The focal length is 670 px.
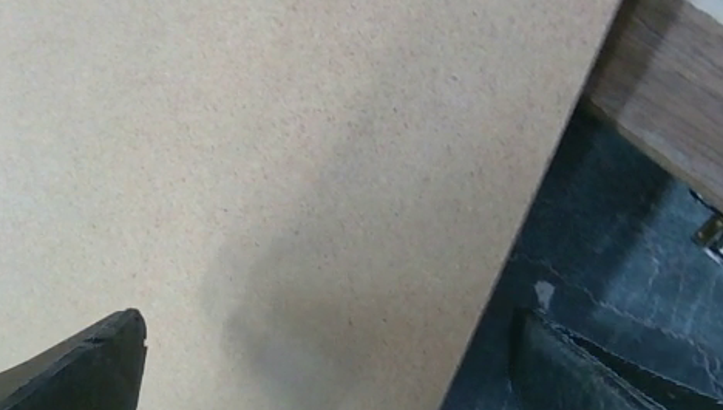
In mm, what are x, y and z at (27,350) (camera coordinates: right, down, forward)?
(-109, 47, 210)

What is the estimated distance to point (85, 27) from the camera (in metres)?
0.178

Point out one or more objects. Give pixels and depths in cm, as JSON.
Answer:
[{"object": "panel", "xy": [189, 105], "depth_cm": 16.2}]

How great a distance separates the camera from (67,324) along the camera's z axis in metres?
0.198

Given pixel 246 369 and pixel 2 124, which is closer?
pixel 246 369

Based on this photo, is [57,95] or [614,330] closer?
[614,330]

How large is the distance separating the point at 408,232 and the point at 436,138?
20 mm

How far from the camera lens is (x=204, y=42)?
15.8cm

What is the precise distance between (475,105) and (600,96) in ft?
0.074

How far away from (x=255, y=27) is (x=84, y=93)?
6.2 cm

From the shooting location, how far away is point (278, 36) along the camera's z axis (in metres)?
0.146

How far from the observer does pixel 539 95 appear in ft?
0.386

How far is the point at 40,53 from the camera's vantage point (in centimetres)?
18.9

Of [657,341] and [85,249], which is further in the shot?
[85,249]

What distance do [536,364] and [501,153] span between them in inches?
1.66

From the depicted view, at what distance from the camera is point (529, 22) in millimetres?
118

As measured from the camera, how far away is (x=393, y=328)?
0.139 meters

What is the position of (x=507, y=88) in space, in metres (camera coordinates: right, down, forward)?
(0.026, -0.020, 0.121)
